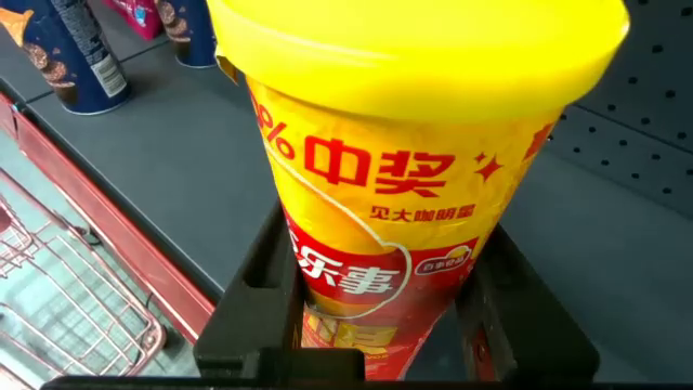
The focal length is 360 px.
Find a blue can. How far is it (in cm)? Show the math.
Location: (54, 28)
Endpoints: (37, 68), (98, 25)
Size in pixels = √((98 − 37)² + (68 − 25)²) = 75 px
Real size ≈ 6.4 cm
Depth = focal length × real size / size in pixels = 360 × 6.4 / 75 = 30.7 cm
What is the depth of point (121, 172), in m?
0.305
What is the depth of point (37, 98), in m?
0.366
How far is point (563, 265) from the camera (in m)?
0.268
